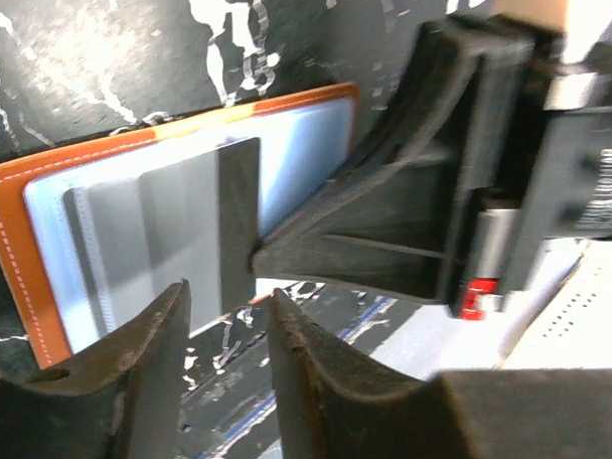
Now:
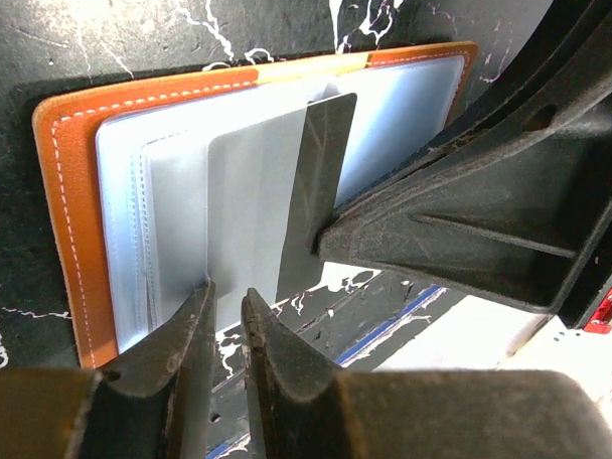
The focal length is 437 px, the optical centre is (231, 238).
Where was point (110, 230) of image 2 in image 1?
[49, 262]
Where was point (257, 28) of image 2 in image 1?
[151, 98]
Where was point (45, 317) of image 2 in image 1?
[9, 340]
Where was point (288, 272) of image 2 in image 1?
[228, 289]
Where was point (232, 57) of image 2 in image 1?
[133, 122]
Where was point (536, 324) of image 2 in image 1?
[524, 323]
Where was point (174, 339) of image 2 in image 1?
on the gripper
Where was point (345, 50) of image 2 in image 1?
[233, 104]
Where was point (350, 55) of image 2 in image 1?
[237, 107]
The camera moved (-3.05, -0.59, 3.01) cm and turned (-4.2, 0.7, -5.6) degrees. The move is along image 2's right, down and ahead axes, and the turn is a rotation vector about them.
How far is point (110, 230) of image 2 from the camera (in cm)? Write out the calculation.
Match in image 1: (49, 262)
Lens distortion: small
With the camera's turn undone = (49, 262) rotated by (4.2, -0.7, 5.6) degrees = (43, 212)
Disparity in x = 43 - 110 = -67 px
Pixels from centre = 43 - 231 = -188 px
Depth = (focal length · move right - pixels from centre · move ahead) / disparity = (437 · (-3.05) - (-188) · 3.01) / (-67) = (-1332.85 - (-565.88)) / (-67) = -766.97 / (-67) = 11.4 cm
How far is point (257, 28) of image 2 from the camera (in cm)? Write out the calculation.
Match in image 1: (151, 98)
Lens distortion: small
With the camera's turn undone = (151, 98) rotated by (4.2, -0.7, 5.6) degrees = (159, 54)
Disparity in x = 159 - 257 = -98 px
Pixels from centre = 159 - 231 = -72 px
Depth = (focal length · move right - pixels from centre · move ahead) / disparity = (437 · (-3.05) - (-72) · 3.01) / (-98) = (-1332.85 - (-216.72)) / (-98) = -1116.13 / (-98) = 11.4 cm
